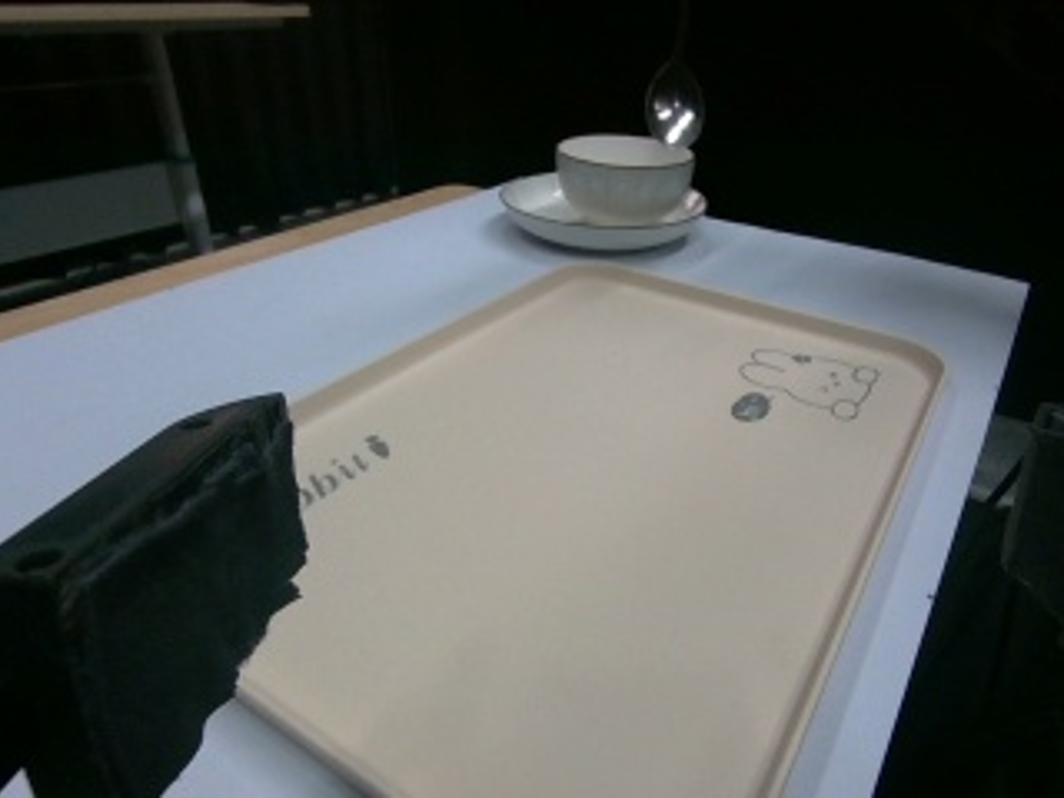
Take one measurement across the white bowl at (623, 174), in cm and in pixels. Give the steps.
Real span: about 10.3 cm
Opposite edges: (560, 177), (689, 177)
Apparent span = 689 - 560 = 129 px
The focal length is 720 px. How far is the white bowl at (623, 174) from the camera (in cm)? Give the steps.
Depth = focal length * real span / apparent span = 720 * 10.3 / 129 = 57.5 cm
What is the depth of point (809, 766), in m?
0.213
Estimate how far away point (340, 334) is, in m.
0.446
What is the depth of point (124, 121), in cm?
169.1
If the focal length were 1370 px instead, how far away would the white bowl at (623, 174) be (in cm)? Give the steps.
Depth = focal length * real span / apparent span = 1370 * 10.3 / 129 = 109.4 cm
